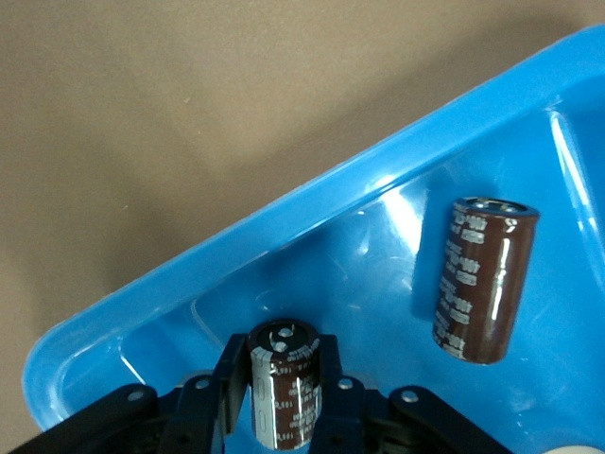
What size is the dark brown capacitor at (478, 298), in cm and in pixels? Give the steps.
True size ≈ 6.4 cm
Edge pixels: (467, 360), (498, 199)
Size in the image = √((498 − 467)² + (360 − 199)²) = 164 px
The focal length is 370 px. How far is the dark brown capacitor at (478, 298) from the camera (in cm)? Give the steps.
Depth = focal length × true size / size in the image = 370 × 6.4 / 164 = 14.4 cm
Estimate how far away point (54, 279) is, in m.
0.156
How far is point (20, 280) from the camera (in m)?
0.155
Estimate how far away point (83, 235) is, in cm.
15.1
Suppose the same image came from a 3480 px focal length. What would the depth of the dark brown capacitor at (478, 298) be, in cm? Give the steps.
Depth = focal length × true size / size in the image = 3480 × 6.4 / 164 = 135.8 cm
